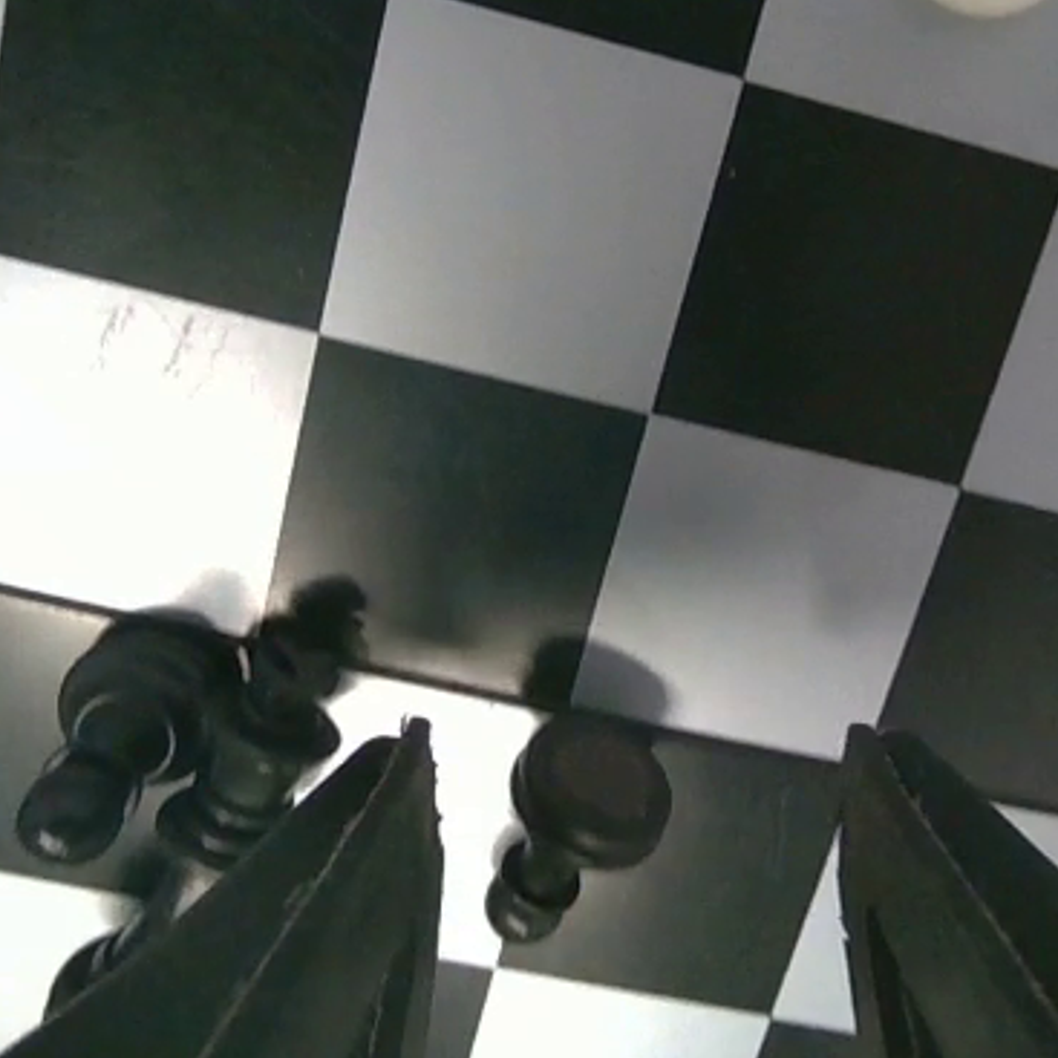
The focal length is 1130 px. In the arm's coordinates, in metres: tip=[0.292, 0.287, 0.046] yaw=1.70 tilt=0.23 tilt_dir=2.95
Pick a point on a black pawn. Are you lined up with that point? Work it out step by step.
Black pawn: pixel (578, 805)
Spot straight below the gripper: (625, 685)
Gap right in the picture ≈ -0.006 m
Gap up in the picture ≈ -0.007 m
Picture right, in the arm's axes = (cos(yaw), sin(yaw)) = (cos(1.70), sin(1.70)) = (-0.129, 0.992)
Picture up, in the arm's axes = (-sin(yaw), cos(yaw)) = (-0.992, -0.129)
Move = gap right × picture right + gap up × picture up = -0.006 × (-0.129, 0.992) + (-0.007) × (-0.992, -0.129) = (0.008, -0.005) m
New position = tip + move = (0.292, 0.287) + (0.008, -0.005) = (0.300, 0.282) m
Distance to move = √(0.008² + (-0.005)²) = 0.009 m
Lined up (within 0.02 m)? 0.009 < 0.02, so yes
